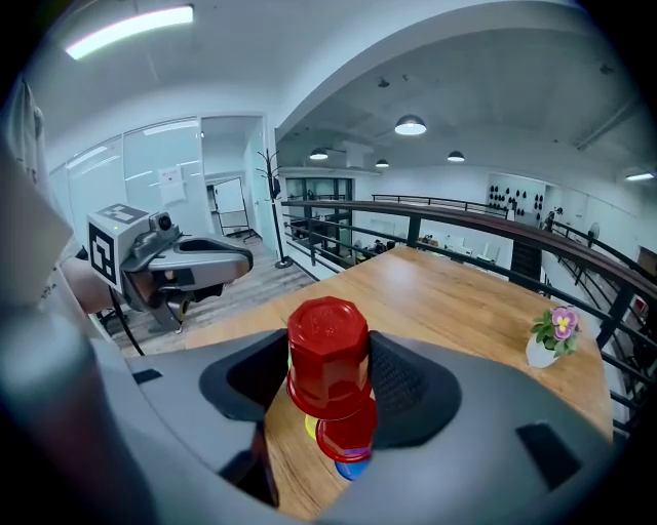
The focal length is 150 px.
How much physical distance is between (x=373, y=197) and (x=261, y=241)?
205.47 inches

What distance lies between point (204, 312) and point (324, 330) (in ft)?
6.735

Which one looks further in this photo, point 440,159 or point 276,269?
point 440,159

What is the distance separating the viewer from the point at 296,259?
2.409m

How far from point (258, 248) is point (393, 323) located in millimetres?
3427

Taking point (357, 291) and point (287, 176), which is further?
point (287, 176)

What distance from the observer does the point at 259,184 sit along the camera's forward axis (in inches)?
94.51

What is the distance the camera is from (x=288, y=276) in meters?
2.139

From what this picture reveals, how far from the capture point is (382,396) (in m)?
0.067

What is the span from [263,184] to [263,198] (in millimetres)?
249

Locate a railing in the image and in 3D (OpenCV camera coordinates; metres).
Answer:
[462, 220], at (0.648, -0.184, 0.614)

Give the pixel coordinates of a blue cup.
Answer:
(352, 471)

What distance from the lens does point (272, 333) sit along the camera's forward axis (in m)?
0.083

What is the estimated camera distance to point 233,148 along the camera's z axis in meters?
3.284

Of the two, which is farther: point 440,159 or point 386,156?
point 386,156

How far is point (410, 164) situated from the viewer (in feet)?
15.487

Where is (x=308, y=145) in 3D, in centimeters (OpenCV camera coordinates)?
(-68.1, -365.1, 432.9)

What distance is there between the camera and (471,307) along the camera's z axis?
352 mm

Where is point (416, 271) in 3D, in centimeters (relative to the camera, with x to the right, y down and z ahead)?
(34.1, 5.0, 56.6)
